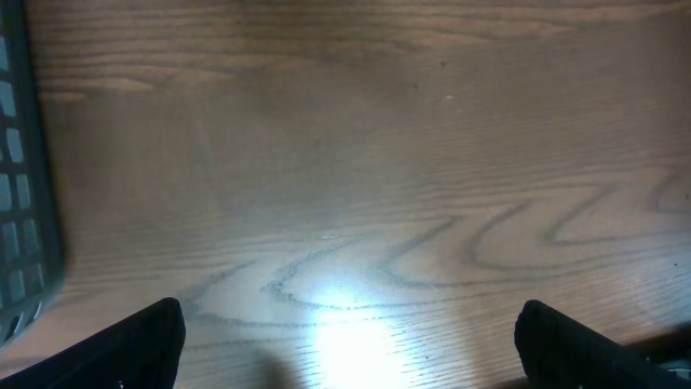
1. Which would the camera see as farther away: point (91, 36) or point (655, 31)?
point (655, 31)
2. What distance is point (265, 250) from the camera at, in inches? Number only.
13.8
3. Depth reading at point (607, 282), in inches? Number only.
15.8
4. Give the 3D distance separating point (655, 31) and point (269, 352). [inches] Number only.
21.9
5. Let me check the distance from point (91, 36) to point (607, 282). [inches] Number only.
23.6
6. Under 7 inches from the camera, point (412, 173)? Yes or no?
no
